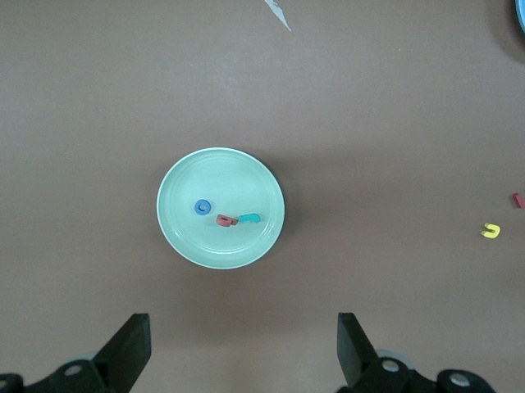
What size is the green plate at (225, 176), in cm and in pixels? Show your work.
Actual size ≈ 19.9 cm
Edges: (157, 208), (284, 208)
Apparent size = 284 − 157 = 127 px
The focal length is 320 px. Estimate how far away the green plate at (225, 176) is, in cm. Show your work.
Depth = focal length × actual size ÷ apparent size = 320 × 19.9 ÷ 127 = 50.1 cm
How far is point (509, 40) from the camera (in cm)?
45.6
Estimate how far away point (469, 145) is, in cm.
49.5
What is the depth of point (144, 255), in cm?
54.0
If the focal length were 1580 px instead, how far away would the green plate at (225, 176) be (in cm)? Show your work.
Depth = focal length × actual size ÷ apparent size = 1580 × 19.9 ÷ 127 = 247.6 cm
